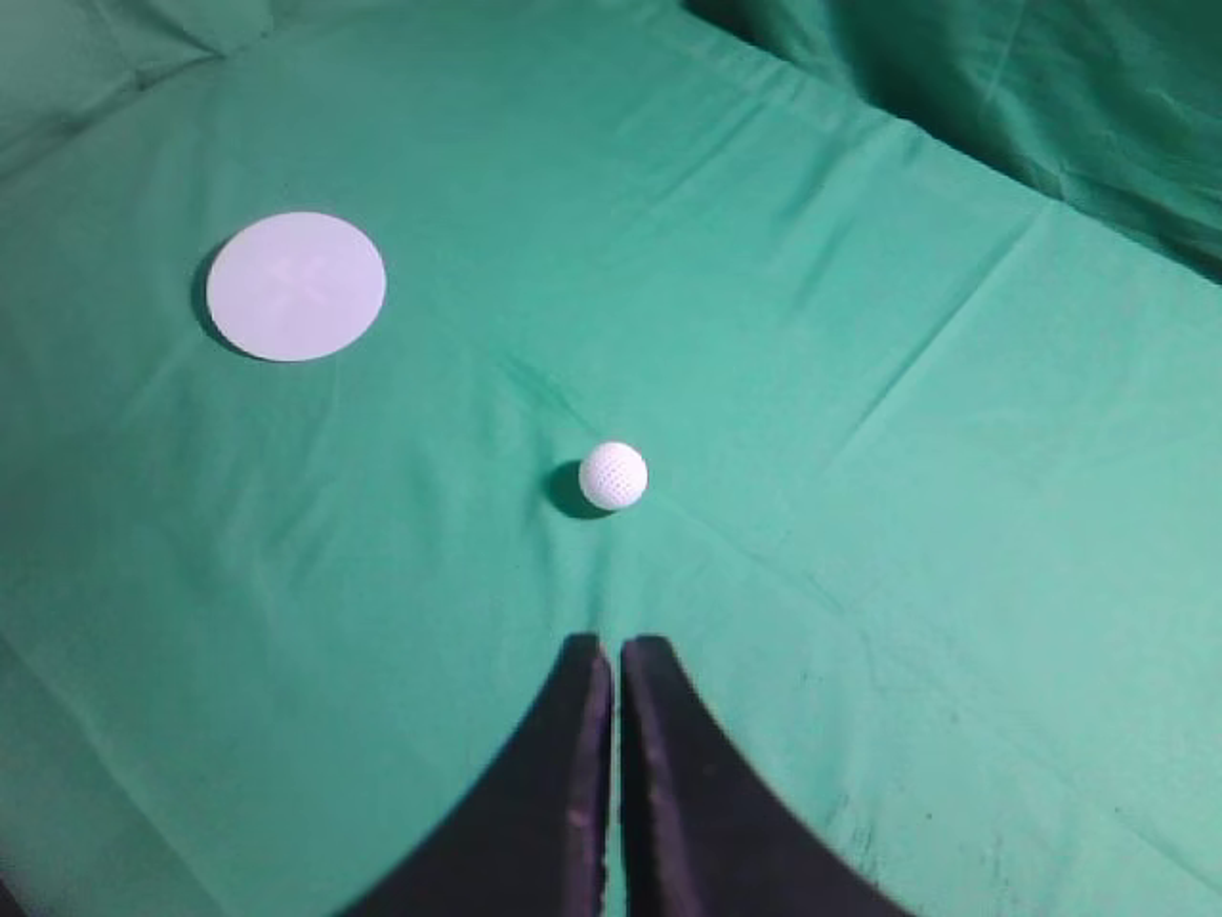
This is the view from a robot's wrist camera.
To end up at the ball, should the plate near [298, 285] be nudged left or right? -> Right.
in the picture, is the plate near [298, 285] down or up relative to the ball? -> Up.
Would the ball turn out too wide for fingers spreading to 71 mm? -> No.
